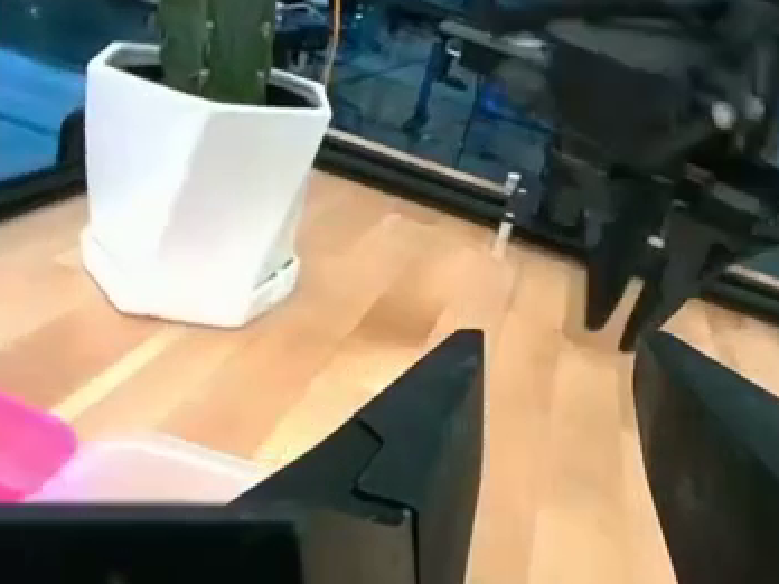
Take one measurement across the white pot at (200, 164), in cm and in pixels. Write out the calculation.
Real size ≈ 11.9 cm
Opposite edges: (88, 168), (299, 211)
Size in the image = sqrt((299 - 88)^2 + (211 - 168)^2) = 215 px
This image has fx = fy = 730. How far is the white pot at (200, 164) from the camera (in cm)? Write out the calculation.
Distance from the camera = focal length * real size / size in the image = 730 * 11.9 / 215 = 40.4 cm
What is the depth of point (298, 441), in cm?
36.4
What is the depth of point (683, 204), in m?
0.273
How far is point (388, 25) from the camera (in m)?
3.405
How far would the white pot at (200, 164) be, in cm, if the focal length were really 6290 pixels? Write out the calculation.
Distance from the camera = focal length * real size / size in the image = 6290 * 11.9 / 215 = 348.1 cm
